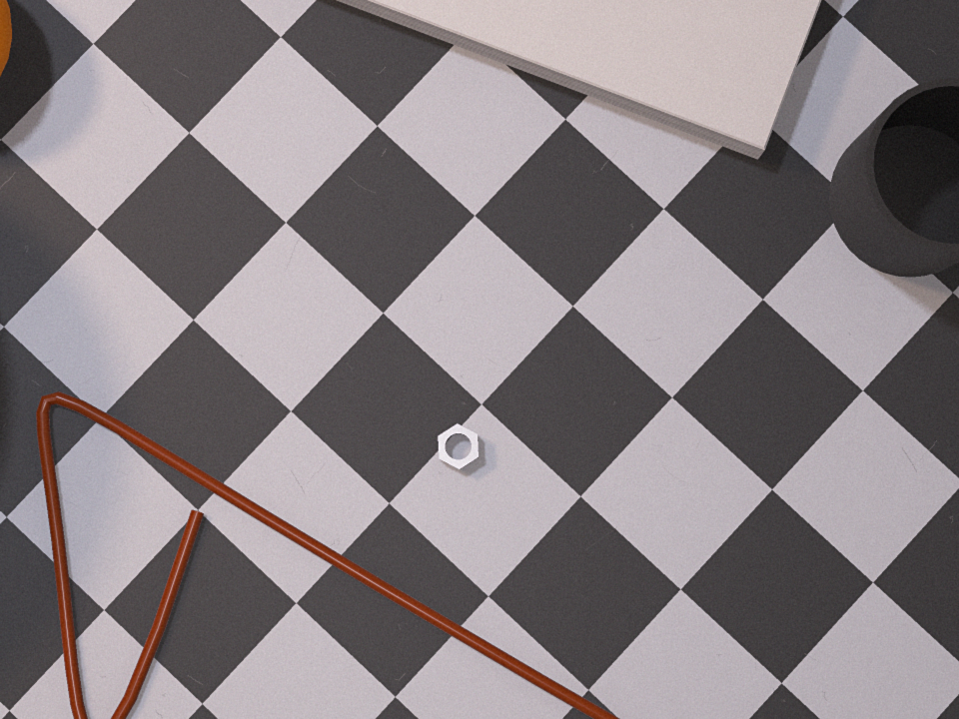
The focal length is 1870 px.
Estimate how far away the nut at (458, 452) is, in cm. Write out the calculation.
True size ~ 1.8 cm
Endpoints: (458, 424), (458, 468)
Size in the image = 468 - 424 = 44 px
Depth = focal length * true size / size in the image = 1870 * 1.8 / 44 = 76.5 cm
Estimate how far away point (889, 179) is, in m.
0.77
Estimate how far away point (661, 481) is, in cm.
76.5
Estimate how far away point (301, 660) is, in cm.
76.0
